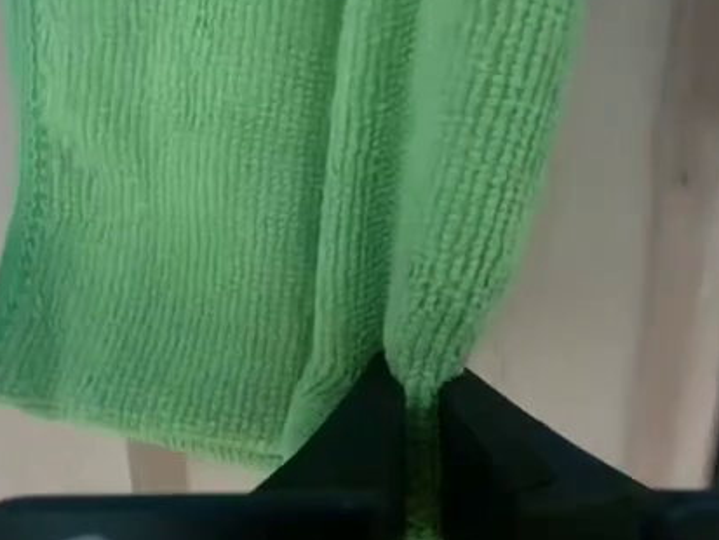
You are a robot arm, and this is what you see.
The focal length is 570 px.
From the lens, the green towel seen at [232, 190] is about 11 centimeters away.
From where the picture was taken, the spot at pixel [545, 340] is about 13 centimeters away.
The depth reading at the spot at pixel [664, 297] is 12 centimeters.
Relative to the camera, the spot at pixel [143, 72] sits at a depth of 11 centimeters.
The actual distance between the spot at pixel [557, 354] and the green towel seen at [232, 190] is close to 8 centimeters.
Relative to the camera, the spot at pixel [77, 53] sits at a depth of 11 centimeters.
